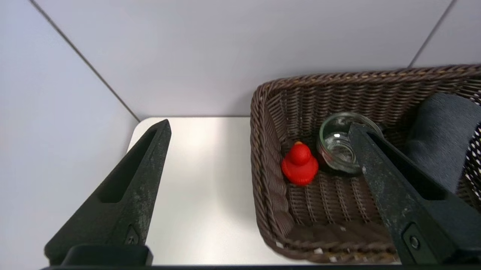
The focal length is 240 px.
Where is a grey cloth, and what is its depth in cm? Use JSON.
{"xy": [448, 119], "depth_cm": 27.2}
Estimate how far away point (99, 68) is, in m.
0.324
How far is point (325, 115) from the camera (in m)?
0.333
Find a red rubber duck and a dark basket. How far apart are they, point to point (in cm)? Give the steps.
Red rubber duck: at (299, 165), depth ≈ 30.4 cm
Dark basket: at (319, 222), depth ≈ 30.0 cm
Offset in the image plane ≈ 7.5 cm
Depth offset = 30.4 − 30.0 = 0.4 cm
Total distance = √(offset in the image plane² + depth offset²) = √(7.5² + 0.4²) = 7.5 cm
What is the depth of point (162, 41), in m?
0.279
